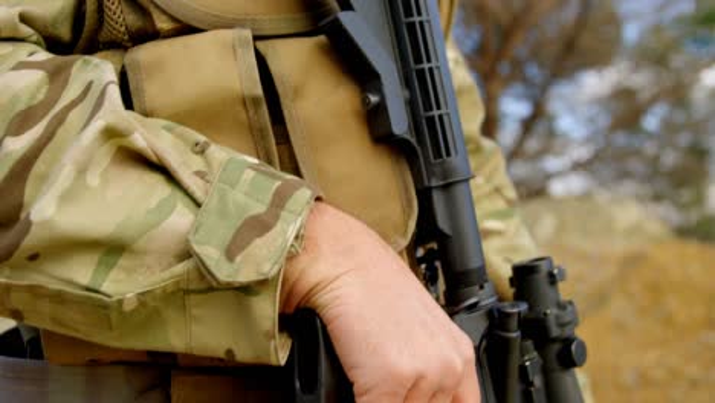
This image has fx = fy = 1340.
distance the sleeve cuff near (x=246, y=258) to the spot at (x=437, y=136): 254 mm
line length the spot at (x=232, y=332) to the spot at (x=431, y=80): 297 mm
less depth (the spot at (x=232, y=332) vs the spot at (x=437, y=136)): the spot at (x=232, y=332)
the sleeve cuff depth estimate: 932 mm
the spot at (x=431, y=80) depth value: 1121 mm
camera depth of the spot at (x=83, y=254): 944 mm
